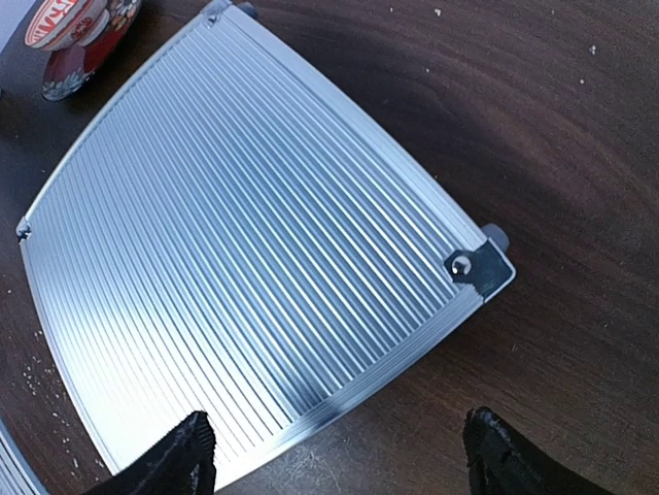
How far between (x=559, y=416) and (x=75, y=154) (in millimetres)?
307

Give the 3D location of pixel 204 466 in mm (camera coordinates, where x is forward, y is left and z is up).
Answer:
(82, 37, -64)

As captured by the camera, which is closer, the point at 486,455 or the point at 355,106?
the point at 486,455

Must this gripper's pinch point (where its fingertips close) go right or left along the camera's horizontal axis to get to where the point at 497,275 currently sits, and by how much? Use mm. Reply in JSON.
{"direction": "right", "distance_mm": 52}

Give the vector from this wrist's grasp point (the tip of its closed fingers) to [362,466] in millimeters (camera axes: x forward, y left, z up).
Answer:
(70, -14, -65)

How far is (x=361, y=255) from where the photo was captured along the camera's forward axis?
4.59 inches

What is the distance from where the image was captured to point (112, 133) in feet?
0.51

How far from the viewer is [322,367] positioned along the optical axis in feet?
0.37

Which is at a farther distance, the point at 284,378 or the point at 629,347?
the point at 629,347

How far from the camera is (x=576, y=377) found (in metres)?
0.15

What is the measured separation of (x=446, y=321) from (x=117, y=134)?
0.18 m

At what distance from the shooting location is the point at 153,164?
142mm

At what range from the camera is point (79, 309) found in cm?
14.2

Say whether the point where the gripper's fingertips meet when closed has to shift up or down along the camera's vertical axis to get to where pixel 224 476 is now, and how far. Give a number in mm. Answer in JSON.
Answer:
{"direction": "down", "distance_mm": 38}

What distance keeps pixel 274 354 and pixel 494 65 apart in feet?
0.66

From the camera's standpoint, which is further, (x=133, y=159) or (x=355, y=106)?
(x=133, y=159)

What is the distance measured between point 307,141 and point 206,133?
0.154 ft

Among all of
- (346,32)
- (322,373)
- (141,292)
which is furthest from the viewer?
(346,32)

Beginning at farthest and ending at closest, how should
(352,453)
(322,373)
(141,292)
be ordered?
(352,453) → (141,292) → (322,373)

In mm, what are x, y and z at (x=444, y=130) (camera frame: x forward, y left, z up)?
(181, -61, 64)

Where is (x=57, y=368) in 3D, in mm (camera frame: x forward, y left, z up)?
(220, 237, -105)

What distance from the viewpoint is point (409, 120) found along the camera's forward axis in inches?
7.36

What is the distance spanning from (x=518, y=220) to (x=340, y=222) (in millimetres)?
105

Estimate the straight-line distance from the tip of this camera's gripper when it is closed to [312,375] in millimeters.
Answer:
25

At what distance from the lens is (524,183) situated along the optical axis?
16.8 centimetres

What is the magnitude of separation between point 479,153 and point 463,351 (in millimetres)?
105

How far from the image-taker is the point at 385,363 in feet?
0.36
